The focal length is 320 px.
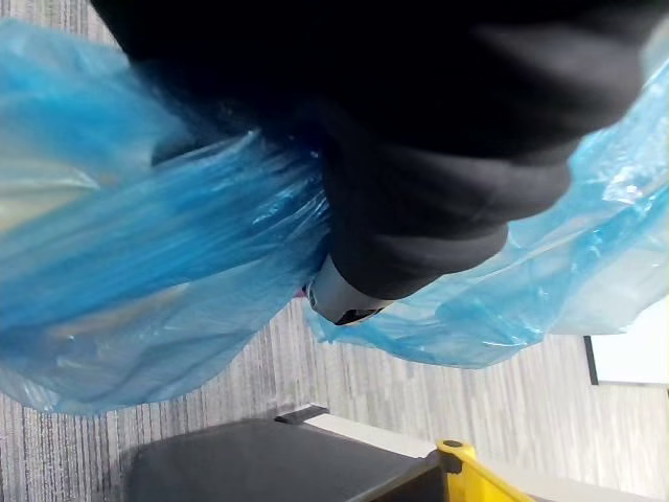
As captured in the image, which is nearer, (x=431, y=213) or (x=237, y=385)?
(x=431, y=213)

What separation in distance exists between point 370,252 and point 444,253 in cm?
1.8

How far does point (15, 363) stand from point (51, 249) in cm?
5.6

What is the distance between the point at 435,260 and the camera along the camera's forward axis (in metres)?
0.077

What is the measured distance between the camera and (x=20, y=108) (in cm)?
8.2

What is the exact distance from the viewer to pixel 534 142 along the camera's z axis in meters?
0.052

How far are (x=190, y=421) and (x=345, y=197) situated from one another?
0.646m

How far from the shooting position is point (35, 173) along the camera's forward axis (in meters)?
0.086

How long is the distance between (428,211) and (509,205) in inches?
0.60

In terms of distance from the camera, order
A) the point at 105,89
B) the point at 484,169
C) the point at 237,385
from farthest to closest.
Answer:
the point at 237,385 > the point at 105,89 > the point at 484,169

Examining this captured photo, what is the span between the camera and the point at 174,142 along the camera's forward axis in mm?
86

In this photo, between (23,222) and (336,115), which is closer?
(336,115)

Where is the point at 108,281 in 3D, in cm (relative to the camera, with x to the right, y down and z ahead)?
(-7.2, 0.6, 9.6)

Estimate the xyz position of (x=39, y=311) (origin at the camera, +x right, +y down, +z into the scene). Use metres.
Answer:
(-0.093, 0.015, 0.096)

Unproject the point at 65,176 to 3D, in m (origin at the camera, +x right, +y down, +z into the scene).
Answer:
(-0.077, -0.024, 0.087)

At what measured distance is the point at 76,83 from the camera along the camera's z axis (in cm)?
8.3

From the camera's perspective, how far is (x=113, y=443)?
50.9 cm

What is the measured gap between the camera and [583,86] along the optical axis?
4.4cm

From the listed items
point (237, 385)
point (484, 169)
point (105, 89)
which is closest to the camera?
point (484, 169)

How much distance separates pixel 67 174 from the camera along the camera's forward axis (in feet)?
0.286

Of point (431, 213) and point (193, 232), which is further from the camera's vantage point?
point (193, 232)
